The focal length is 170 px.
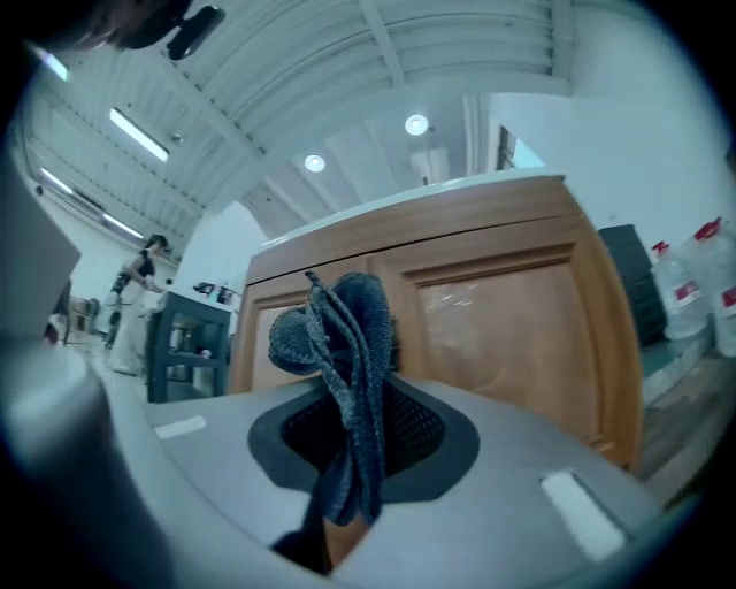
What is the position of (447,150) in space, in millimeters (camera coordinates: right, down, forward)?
(2353, -4116, 4055)

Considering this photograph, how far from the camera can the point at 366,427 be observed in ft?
0.251

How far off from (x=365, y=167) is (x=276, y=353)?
6.647 m

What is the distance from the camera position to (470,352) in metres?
0.140

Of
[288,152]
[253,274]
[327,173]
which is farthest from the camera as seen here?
[327,173]

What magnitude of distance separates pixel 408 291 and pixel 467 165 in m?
5.970

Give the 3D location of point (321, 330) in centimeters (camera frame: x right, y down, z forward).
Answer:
(-2.7, 2.4, 9.7)

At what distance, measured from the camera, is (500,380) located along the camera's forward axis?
0.122 meters

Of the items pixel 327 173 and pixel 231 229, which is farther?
pixel 327 173

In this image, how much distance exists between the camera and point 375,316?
99mm

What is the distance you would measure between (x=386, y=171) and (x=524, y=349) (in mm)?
6703

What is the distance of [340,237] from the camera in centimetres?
24.8

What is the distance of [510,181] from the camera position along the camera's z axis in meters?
0.170

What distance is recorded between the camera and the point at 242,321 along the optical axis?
290mm

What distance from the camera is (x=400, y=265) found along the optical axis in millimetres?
194

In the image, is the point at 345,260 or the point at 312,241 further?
the point at 312,241

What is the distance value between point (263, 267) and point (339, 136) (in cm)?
591.3

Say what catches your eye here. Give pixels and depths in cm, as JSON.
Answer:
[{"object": "cabinet", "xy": [496, 299], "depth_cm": 14.5}, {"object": "cloth", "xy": [342, 346], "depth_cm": 9.5}]
